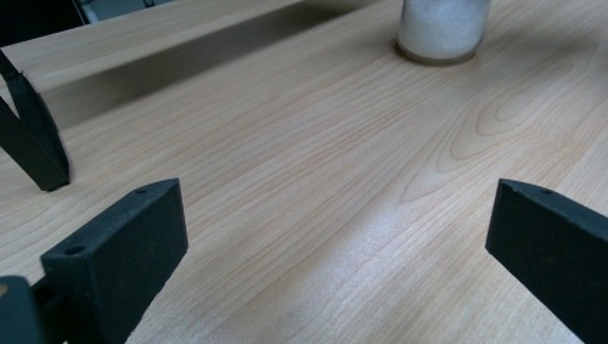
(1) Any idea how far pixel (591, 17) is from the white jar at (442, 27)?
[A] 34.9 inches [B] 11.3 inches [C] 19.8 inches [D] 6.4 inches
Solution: [D]
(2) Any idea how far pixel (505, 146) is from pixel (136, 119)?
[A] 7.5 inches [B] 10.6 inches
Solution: [A]
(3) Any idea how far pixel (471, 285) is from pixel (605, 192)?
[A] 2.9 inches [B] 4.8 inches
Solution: [A]
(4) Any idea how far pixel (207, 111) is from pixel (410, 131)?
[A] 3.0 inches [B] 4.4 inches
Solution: [B]
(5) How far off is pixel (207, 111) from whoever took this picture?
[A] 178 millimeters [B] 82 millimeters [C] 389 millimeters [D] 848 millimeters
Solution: [A]
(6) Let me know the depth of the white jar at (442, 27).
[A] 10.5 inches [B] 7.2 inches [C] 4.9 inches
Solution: [B]
